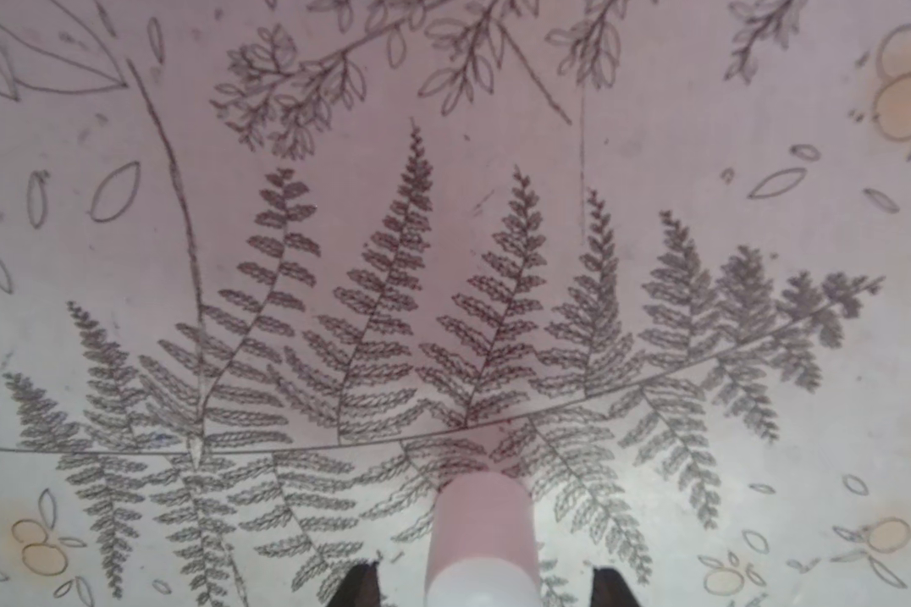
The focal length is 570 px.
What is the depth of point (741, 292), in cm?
10.0
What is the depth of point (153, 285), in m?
0.100
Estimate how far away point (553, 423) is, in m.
0.107
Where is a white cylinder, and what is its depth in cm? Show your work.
Position in the image: (483, 582)
Edge pixels: (428, 562), (537, 562)
Size in pixels = 537 - 428 = 109 px
True size ≈ 1.9 cm
Distance = focal length · true size / size in pixels = 570 · 1.9 / 109 = 9.9 cm
